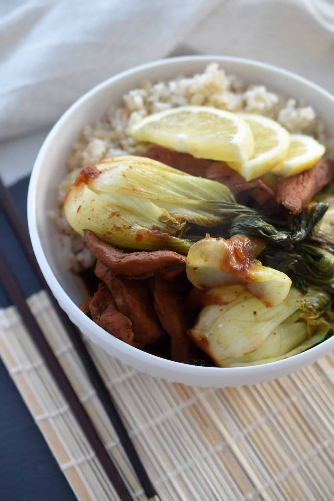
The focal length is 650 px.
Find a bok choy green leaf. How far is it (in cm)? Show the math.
Location: (277, 234)
Edge pixels: (228, 233), (323, 216)
Span in pixels = √((323 − 228)² + (233 − 216)²) = 97 px
Physical span ≈ 4.6 cm
Depth = focal length × physical span ÷ span in pixels = 650 × 4.6 ÷ 97 = 30.8 cm
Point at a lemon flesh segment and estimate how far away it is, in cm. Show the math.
Location: (198, 132)
Edge pixels: (134, 124), (253, 140)
Span in pixels = √((253 − 134)² + (140 − 124)²) = 120 px
Physical span ≈ 6.2 cm
Depth = focal length × physical span ÷ span in pixels = 650 × 6.2 ÷ 120 = 33.6 cm
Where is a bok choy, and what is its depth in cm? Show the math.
Location: (146, 204)
Edge pixels: (65, 199), (258, 213)
Span in pixels = √((258 − 65)² + (213 − 199)²) = 194 px
Physical span ≈ 9.1 cm
Depth = focal length × physical span ÷ span in pixels = 650 × 9.1 ÷ 194 = 30.5 cm
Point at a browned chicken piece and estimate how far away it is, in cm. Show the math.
Location: (134, 259)
Edge pixels: (89, 249), (184, 269)
Span in pixels = √((184 − 89)² + (269 − 249)²) = 97 px
Physical span ≈ 4.4 cm
Depth = focal length × physical span ÷ span in pixels = 650 × 4.4 ÷ 97 = 29.5 cm
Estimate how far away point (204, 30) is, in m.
0.434
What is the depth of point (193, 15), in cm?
42.2
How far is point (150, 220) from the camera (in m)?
0.304
